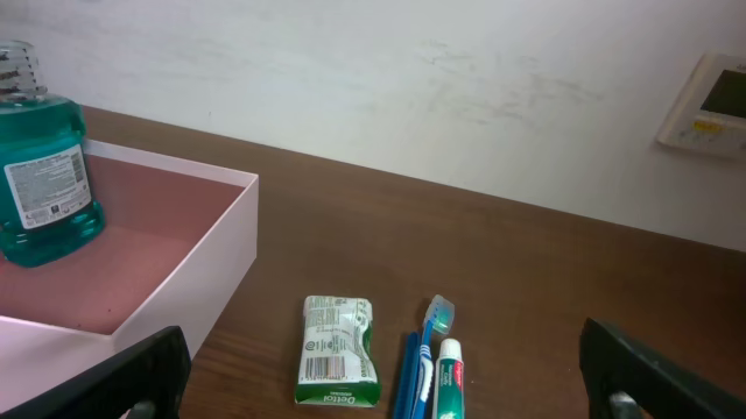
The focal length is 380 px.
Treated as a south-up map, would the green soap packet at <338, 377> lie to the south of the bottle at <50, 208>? no
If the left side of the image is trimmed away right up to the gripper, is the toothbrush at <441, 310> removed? no
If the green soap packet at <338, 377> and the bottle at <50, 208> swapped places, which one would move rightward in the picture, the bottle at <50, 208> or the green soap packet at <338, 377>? the bottle
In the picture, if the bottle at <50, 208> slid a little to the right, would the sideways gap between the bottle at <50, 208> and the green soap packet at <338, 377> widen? no
